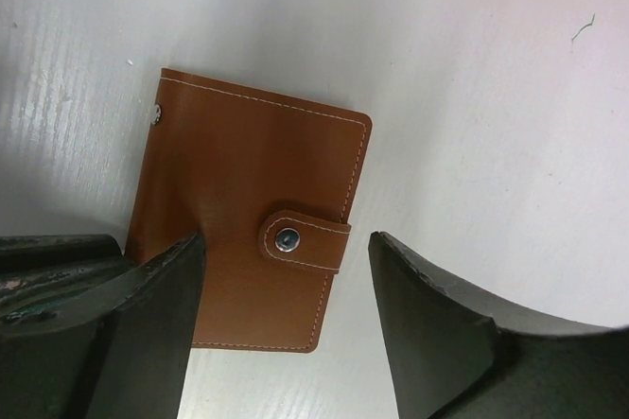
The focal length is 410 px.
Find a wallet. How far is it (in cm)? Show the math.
Location: (241, 174)
Endpoints: (213, 347), (268, 92)
Size in the image = sqrt((268 - 213)**2 + (347 - 92)**2) = 261 px
Real size ~ 10.4 cm
Depth = focal length * real size / size in the image = 410 * 10.4 / 261 = 16.3 cm
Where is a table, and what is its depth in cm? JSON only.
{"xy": [506, 107], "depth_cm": 19.2}
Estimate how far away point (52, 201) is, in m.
0.143
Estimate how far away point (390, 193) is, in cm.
18.4
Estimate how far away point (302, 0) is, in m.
0.152
